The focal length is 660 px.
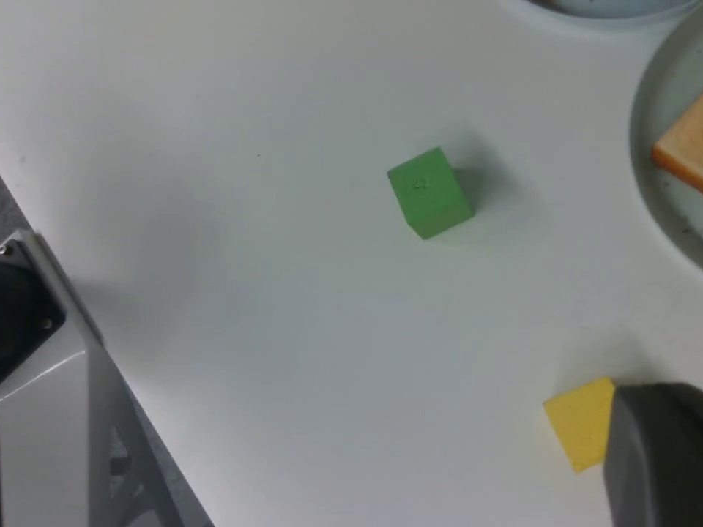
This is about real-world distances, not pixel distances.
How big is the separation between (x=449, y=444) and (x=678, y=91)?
0.235m

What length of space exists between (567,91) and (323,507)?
285 mm

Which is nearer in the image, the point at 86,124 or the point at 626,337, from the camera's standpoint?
the point at 626,337

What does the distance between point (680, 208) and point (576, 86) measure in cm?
9.6

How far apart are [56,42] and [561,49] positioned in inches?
15.60

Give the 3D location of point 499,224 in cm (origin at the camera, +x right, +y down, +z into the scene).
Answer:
(8.7, -2.3, 38.7)

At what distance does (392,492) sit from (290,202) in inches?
7.62

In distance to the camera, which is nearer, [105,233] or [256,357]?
[256,357]

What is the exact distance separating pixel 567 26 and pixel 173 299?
0.307 meters

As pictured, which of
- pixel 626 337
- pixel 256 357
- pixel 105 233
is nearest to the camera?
pixel 626 337

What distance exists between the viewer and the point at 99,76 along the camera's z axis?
0.527m

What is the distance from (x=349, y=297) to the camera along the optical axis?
41.1 centimetres

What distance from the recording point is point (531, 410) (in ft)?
1.169

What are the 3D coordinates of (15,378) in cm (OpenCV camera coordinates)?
(-23.8, 8.2, 49.0)

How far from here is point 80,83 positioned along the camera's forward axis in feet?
1.746

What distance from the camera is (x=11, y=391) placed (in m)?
0.490

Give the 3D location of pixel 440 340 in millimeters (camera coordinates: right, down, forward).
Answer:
(52, 45, 383)

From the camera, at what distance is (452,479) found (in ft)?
1.191

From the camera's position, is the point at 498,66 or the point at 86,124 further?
the point at 86,124

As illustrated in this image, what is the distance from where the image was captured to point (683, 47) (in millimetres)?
362

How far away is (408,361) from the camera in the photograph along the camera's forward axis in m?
0.388

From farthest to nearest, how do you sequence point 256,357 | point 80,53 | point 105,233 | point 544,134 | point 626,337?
point 80,53 → point 105,233 → point 256,357 → point 544,134 → point 626,337

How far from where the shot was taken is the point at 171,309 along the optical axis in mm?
456
